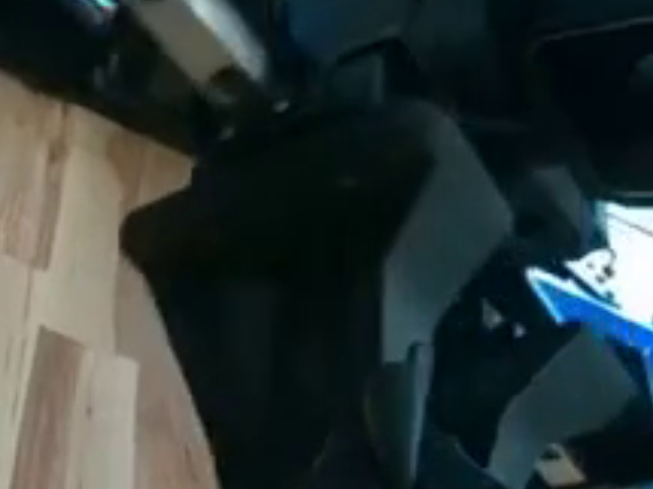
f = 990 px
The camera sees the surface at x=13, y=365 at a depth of 38 cm.
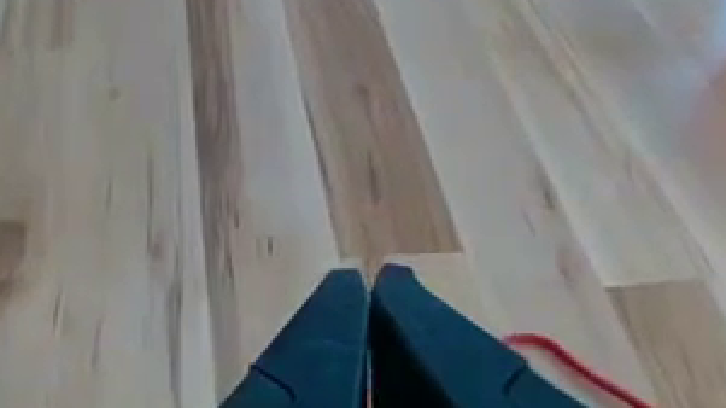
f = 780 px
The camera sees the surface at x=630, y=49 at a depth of 37 cm.
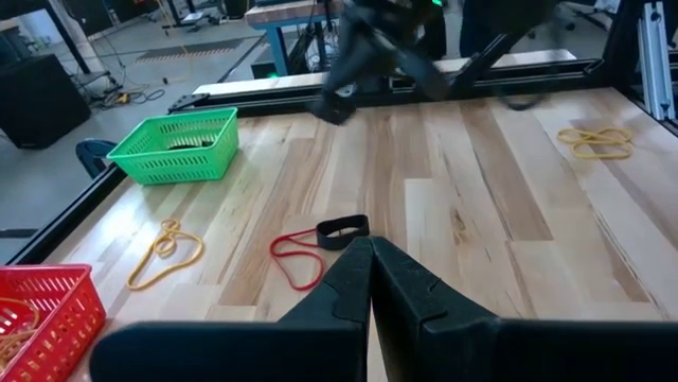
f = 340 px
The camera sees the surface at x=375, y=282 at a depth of 9 cm.
